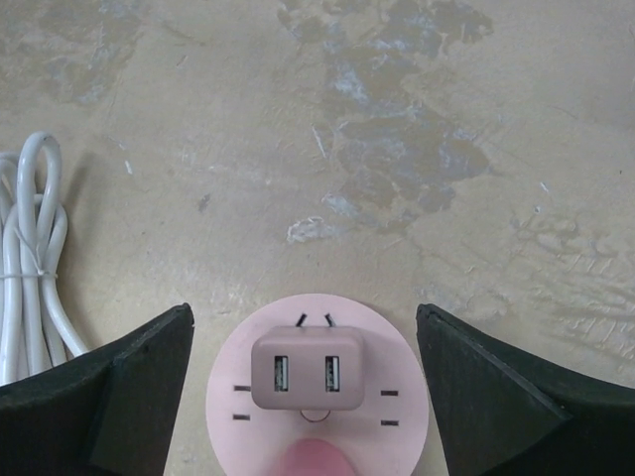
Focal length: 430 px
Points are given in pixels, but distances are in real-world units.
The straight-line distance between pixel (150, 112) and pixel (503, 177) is 21 cm.
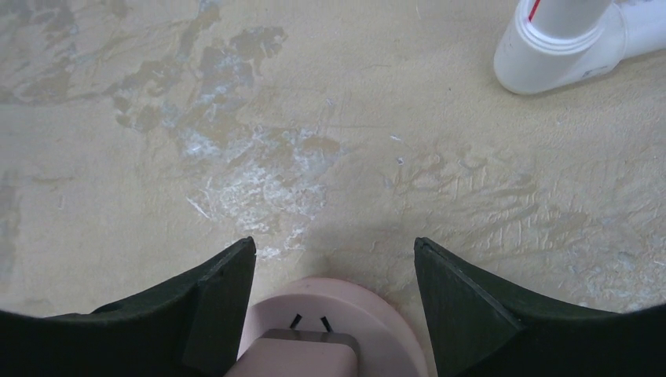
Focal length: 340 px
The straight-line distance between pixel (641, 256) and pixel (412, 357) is 12 cm.
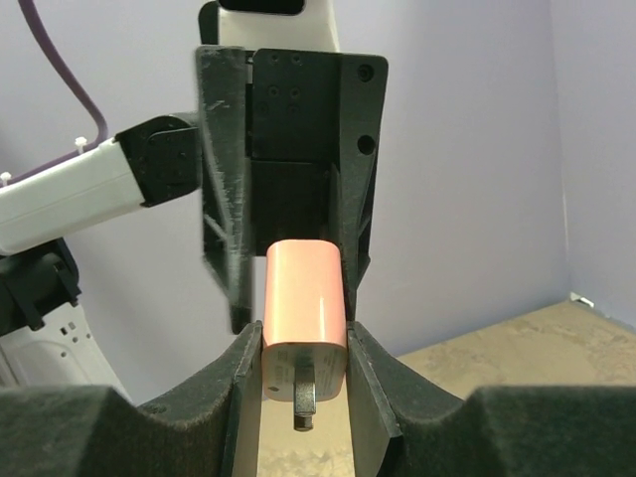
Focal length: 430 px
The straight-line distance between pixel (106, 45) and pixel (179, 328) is 46 cm.
